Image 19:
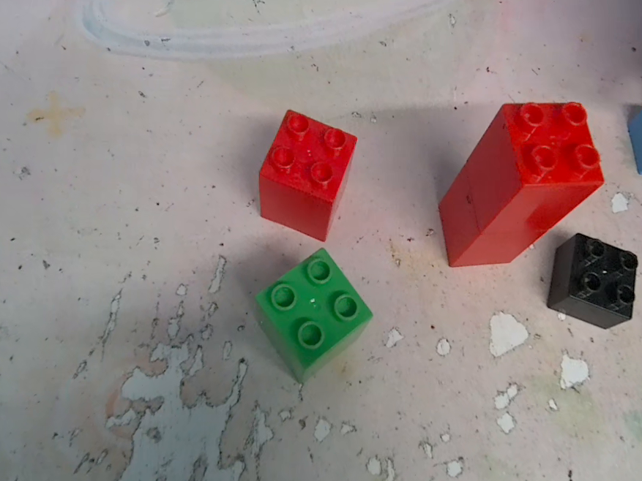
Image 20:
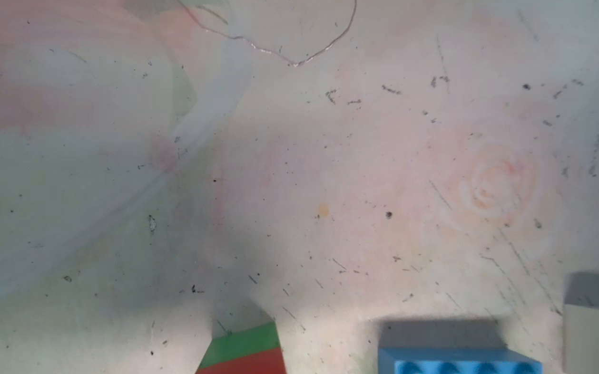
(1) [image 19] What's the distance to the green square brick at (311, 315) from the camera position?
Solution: The green square brick at (311, 315) sits about 18.1 cm away.
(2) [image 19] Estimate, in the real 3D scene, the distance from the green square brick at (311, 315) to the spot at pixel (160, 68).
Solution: Approximately 15.3 cm.
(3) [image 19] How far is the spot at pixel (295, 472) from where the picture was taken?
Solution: 19.8 cm.
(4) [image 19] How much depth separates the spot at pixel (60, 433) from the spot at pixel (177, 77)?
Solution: About 5.9 cm further away.
